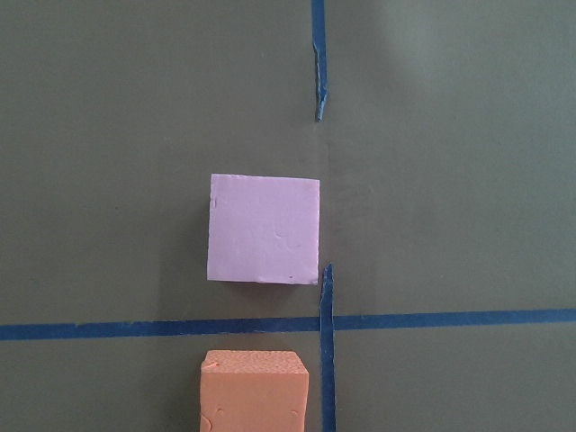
Question: Please compare the surface at (124, 201) and the surface at (301, 182) and say which is nearer to the camera.
Answer: surface at (301, 182)

Question: How far does the camera sit from the surface at (331, 303)? Answer in centimeters. Just the number.
Answer: 29.2

Question: How far apart, point to point, are the surface at (323, 252) and the surface at (331, 303)? Answer in centimeters. Just the number.
Answer: 3.6

Question: Less than 19 centimeters from the camera: is that where the surface at (323, 252) is?
Answer: No

